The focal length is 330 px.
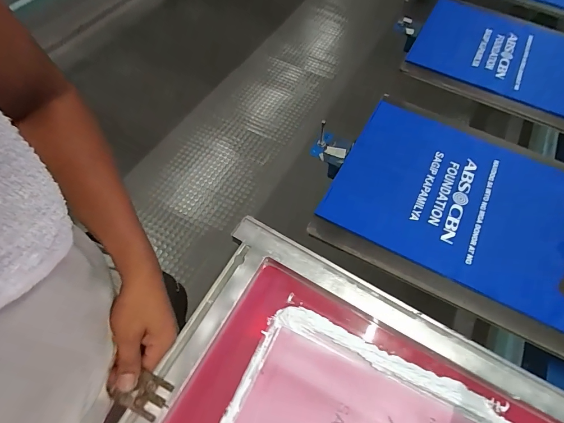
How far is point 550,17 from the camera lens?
3.140 ft

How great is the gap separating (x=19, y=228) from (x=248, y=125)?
164.5 cm

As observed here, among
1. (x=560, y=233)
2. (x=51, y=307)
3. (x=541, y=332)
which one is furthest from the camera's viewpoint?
(x=560, y=233)

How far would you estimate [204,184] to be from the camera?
1.60 m

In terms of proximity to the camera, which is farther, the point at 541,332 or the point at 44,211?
the point at 541,332

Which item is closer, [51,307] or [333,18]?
[51,307]

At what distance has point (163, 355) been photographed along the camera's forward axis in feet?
1.29

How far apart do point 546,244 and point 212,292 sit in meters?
0.57

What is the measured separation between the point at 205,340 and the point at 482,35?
98.8 cm

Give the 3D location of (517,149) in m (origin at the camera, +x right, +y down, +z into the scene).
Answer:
(0.509, -0.134, 0.652)

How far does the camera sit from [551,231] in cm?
54.6

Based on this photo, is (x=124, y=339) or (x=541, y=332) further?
(x=541, y=332)

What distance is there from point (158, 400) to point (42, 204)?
0.27 m

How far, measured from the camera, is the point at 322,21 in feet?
7.10

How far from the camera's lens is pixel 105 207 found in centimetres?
39.8

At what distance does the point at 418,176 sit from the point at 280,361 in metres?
0.43

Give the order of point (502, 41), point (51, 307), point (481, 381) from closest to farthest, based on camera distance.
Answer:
1. point (51, 307)
2. point (481, 381)
3. point (502, 41)

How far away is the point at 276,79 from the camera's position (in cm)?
198.9

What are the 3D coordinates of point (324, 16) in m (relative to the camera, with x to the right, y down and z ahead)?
(0.292, -1.304, 2.161)

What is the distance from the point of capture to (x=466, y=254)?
1.765ft

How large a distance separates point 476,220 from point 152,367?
0.56m

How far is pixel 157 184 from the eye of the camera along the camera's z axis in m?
1.59

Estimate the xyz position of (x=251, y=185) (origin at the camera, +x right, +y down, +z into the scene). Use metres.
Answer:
(-0.142, -0.127, 1.610)
